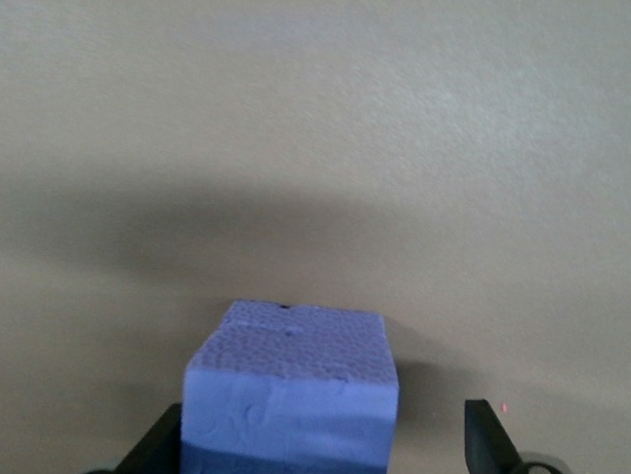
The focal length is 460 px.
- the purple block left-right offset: 0.8 centimeters to the left
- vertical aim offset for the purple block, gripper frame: 2.4 centimeters up
